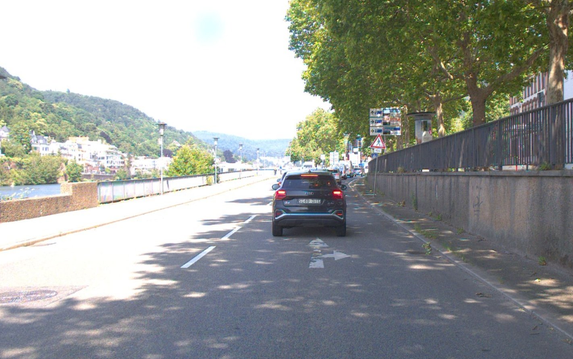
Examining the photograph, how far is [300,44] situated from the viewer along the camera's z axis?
137 ft

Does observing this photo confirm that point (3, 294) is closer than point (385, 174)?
Yes

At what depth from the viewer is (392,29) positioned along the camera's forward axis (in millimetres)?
25873

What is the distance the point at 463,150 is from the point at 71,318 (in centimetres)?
1194

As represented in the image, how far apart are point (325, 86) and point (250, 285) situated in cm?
3050

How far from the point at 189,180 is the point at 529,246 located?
41.5 meters

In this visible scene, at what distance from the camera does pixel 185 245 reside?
1373 cm

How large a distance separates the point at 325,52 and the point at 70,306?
31778 mm

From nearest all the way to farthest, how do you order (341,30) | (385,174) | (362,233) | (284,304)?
(284,304), (362,233), (341,30), (385,174)

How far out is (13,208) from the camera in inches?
832

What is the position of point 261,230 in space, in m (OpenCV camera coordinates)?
(-0.64, 1.23, 16.64)

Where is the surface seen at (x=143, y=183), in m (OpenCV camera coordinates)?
(-8.07, 0.21, 37.30)

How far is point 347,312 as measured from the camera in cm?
689

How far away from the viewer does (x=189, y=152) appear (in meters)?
57.0

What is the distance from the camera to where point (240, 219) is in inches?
790

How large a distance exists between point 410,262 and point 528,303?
12.7ft

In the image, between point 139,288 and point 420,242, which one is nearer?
point 139,288

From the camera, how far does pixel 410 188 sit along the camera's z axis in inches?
983

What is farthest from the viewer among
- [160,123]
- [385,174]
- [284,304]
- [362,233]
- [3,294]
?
[160,123]

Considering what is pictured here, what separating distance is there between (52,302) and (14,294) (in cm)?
90

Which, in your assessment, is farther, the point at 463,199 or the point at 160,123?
the point at 160,123

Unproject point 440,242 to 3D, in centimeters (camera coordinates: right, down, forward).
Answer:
(312, 122, 1301)

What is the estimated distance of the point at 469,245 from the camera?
40.8 feet
